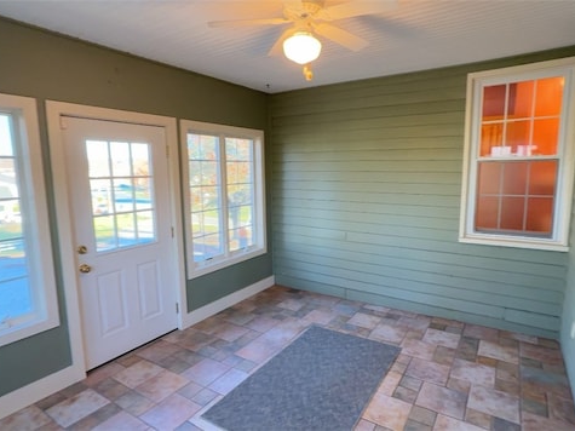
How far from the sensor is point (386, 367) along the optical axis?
2808 mm

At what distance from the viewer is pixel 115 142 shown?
289 cm

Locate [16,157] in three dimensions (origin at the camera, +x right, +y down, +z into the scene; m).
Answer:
(-1.85, -0.39, 2.35)

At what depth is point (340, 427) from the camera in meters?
2.17

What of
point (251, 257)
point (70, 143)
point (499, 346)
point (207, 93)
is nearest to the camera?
point (70, 143)

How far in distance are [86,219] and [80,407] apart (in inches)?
53.3

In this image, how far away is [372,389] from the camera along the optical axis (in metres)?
2.54

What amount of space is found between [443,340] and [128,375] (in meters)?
2.80

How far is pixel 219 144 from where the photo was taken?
390cm

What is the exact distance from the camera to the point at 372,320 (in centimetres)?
370

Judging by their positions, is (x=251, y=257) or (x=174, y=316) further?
(x=251, y=257)

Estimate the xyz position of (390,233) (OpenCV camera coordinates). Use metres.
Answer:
(1.18, 0.20, 3.88)

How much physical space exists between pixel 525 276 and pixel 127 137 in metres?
3.86

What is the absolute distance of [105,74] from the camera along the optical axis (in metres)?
2.77

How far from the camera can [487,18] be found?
7.49 feet

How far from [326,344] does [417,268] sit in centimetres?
137

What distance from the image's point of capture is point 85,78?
104 inches

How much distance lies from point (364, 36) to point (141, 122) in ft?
6.57

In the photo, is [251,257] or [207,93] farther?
[251,257]

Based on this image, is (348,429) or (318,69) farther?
(318,69)

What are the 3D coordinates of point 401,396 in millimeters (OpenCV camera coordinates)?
(822, 1306, 2450)

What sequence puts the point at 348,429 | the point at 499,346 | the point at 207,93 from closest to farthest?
the point at 348,429, the point at 499,346, the point at 207,93

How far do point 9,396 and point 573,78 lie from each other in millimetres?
4938
